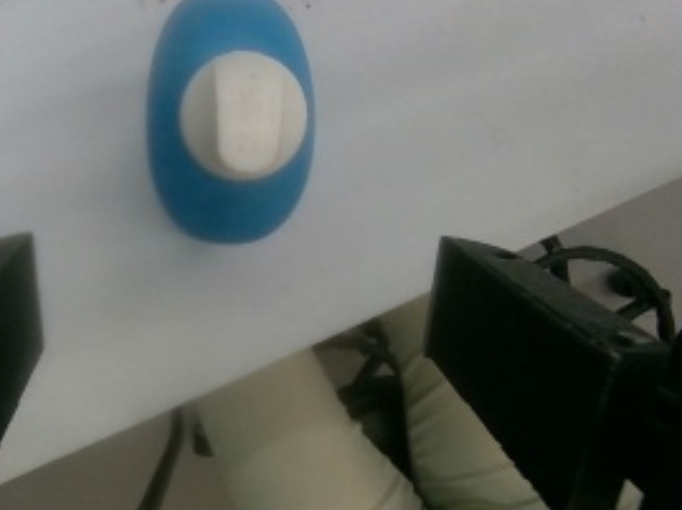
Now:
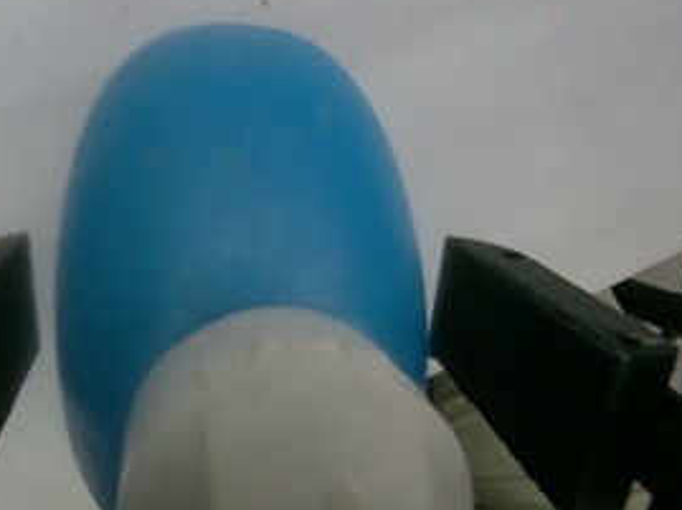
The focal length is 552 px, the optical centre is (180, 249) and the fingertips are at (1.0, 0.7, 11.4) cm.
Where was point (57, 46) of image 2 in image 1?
[121, 56]
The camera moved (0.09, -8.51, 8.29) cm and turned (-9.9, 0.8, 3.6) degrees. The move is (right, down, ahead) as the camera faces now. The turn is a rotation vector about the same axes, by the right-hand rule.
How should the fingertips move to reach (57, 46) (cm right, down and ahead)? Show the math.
Same point in image 1: (121, 56)
Lens distortion: small
With the camera's turn undone = (121, 56) rotated by (9.9, -0.8, -3.6) degrees = (92, -55)
Disparity in y = -55 - 46 = -101 px
Pixels from centre = -55 - 249 = -304 px
Depth = (focal length * move down - pixels from centre * move ahead) / disparity = (552 * (-8.51) - (-304) * 8.29) / (-101) = (-4697.52 - (-2520.16)) / (-101) = -2177.36 / (-101) = 21.6 cm
Right of the camera = (x - centre x) * depth / focal length = (57 - 180) * 21.6 / 552 = -4.8 cm
Down from the camera = (y - centre y) * depth / focal length = (46 - 249) * 21.6 / 552 = -7.9 cm
Offset = (right, down, depth) - fingertips = (-4.8, -7.9, 21.6) - (1.0, 0.7, 11.4) = (-5.8, -8.6, 10.2) cm
Would closing now pinch that exact spot? no
